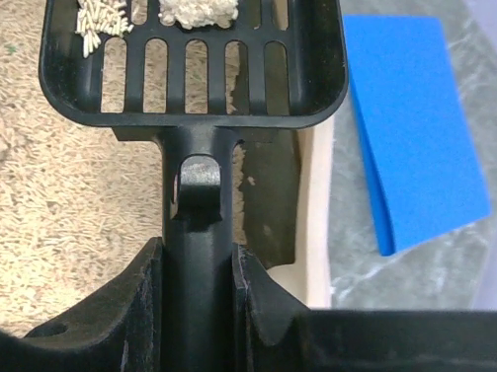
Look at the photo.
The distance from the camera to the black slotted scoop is 135 mm.
